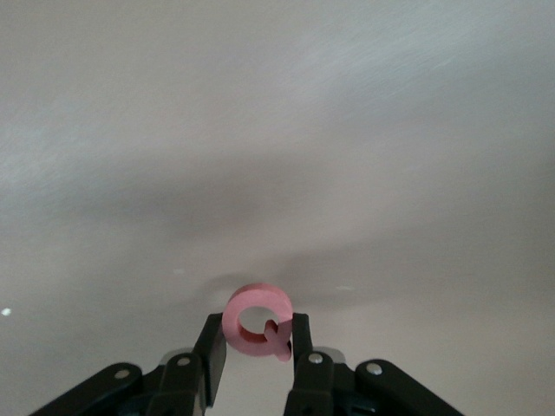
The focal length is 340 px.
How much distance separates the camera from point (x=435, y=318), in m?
0.201 metres
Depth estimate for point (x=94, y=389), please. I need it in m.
0.100 metres
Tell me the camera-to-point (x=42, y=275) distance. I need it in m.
0.184 metres
